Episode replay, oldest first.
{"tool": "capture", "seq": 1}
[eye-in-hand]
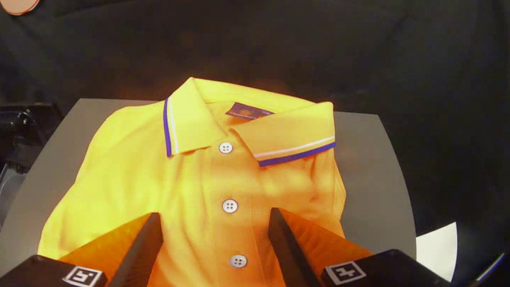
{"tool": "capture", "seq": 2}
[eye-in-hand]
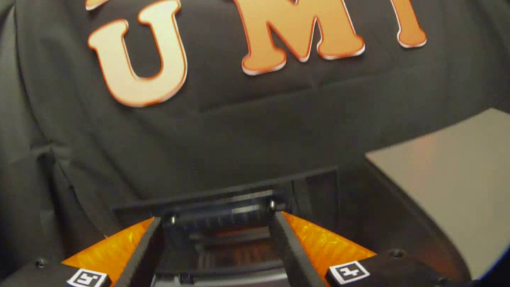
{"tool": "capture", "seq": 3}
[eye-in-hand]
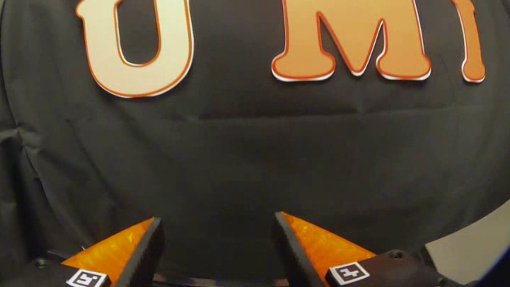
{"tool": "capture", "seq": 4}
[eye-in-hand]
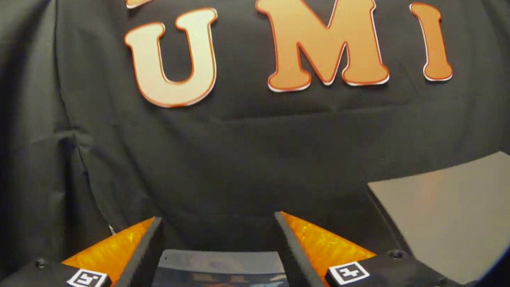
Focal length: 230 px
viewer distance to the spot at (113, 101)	25.4 inches
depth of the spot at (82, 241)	23.6 inches
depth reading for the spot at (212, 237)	30.0 inches
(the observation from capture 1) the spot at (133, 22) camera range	17.3 inches
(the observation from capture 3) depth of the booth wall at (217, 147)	18.7 inches
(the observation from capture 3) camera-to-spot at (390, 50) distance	15.2 inches
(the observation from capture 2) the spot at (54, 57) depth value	19.1 inches
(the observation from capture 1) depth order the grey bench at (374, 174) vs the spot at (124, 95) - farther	the spot at (124, 95)
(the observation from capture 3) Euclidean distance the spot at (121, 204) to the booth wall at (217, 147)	15.0 inches
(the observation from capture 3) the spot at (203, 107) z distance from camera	17.4 inches
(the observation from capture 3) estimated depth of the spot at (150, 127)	18.3 inches
